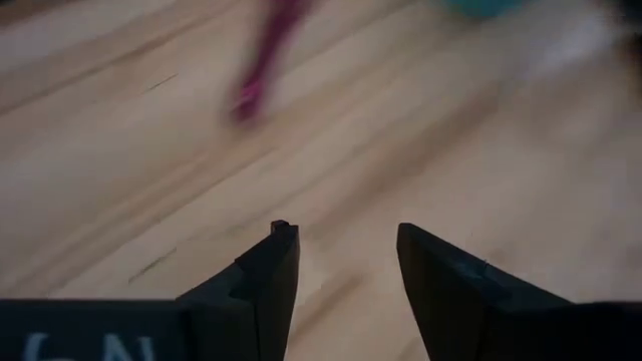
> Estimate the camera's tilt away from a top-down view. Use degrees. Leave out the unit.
20
